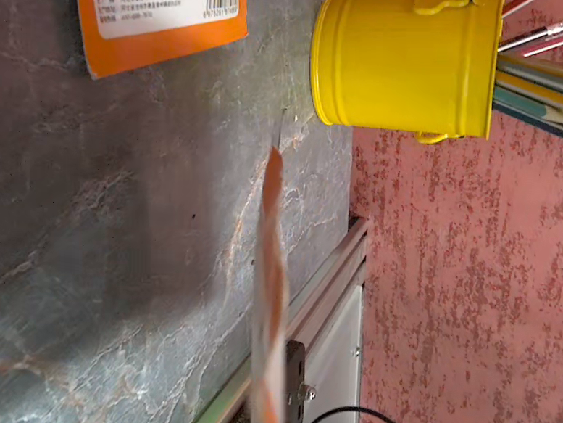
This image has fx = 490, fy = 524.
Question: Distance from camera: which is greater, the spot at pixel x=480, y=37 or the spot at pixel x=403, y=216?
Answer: I think the spot at pixel x=403, y=216.

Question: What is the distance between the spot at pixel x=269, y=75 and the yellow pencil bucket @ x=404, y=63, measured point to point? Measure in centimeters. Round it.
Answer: My estimate is 9 centimeters.

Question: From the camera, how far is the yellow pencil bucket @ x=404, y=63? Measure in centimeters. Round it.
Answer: About 31 centimeters from the camera.

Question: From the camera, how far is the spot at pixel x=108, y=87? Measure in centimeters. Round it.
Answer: Maybe 16 centimeters.

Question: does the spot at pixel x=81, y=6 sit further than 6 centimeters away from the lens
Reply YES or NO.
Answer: YES

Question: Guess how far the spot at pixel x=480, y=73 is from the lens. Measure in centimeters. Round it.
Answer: The spot at pixel x=480, y=73 sits about 29 centimeters away.

